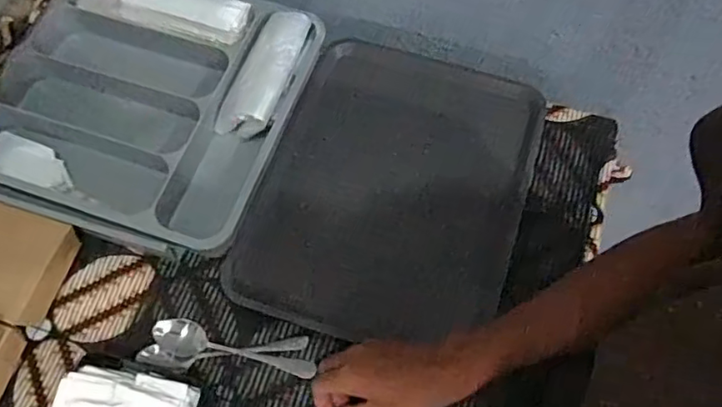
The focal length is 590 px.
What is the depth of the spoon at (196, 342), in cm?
58.6
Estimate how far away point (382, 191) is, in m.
0.653
